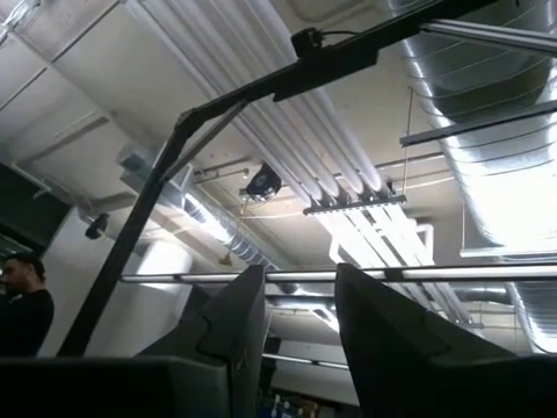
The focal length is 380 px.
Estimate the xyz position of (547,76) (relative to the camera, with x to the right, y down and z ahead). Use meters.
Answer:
(0.957, -0.474, 1.356)

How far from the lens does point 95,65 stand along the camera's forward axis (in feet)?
8.659

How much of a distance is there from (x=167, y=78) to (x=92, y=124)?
3.313 feet

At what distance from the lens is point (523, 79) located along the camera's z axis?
4.571 feet

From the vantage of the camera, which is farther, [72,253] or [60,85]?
[72,253]

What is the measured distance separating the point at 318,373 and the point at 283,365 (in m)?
0.476

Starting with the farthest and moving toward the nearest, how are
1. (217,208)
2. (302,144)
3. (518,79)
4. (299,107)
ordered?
(217,208) → (302,144) → (299,107) → (518,79)

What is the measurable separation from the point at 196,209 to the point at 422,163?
2198mm

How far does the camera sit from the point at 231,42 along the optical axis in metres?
1.951

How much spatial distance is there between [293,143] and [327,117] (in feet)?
1.158

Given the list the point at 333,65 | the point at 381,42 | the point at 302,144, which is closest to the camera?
the point at 381,42

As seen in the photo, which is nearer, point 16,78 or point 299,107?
point 299,107

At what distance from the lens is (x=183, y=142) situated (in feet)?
3.250

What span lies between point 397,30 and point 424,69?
0.879 m

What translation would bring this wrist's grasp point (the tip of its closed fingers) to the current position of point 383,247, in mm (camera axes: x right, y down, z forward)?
(958, 339, 3382)

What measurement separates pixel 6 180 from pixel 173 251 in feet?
6.510

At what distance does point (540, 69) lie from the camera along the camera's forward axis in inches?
53.04

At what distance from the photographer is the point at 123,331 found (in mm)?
4075

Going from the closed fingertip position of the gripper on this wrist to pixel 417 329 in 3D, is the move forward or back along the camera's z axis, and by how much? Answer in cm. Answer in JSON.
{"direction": "back", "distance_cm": 4.2}

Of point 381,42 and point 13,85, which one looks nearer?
point 381,42

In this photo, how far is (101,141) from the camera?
10.749 feet

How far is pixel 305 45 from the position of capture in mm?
795

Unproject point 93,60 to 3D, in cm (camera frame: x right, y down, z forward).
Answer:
(-130.5, -104.2, 260.8)

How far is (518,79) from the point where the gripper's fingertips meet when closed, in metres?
1.639

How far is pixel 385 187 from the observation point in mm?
3067

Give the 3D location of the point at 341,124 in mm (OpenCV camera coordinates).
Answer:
(430, -576, 2592)

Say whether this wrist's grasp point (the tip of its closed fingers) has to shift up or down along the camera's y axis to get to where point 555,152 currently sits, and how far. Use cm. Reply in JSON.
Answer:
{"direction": "up", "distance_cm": 25.6}
